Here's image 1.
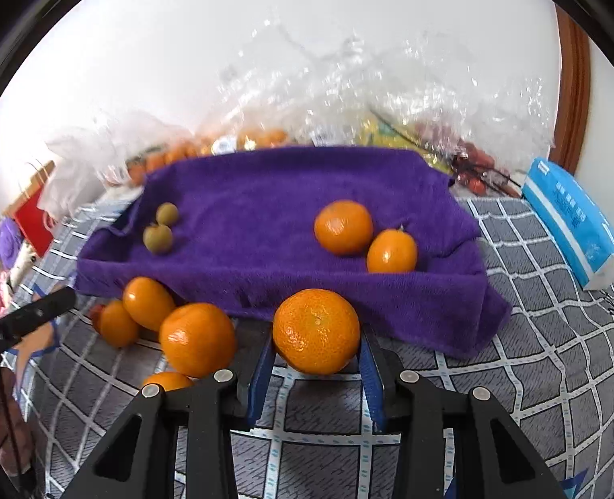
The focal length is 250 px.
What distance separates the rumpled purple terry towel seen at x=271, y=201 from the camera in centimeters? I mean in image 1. 25.0 centimeters
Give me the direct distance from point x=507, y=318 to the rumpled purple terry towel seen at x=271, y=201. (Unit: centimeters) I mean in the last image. 23.3 centimeters
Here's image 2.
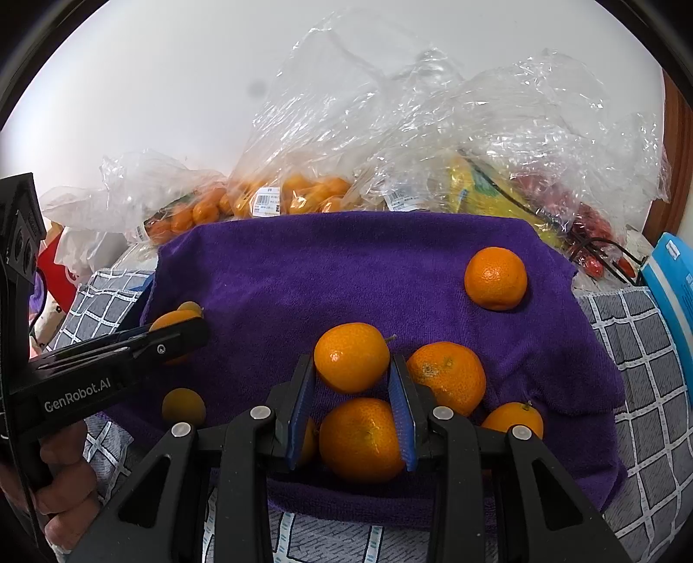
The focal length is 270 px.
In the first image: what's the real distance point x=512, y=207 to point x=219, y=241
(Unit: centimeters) 31.2 centimeters
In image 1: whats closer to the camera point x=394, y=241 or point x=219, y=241 point x=394, y=241
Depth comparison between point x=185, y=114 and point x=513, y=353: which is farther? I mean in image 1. point x=185, y=114
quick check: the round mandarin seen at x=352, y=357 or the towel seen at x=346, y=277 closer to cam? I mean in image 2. the round mandarin
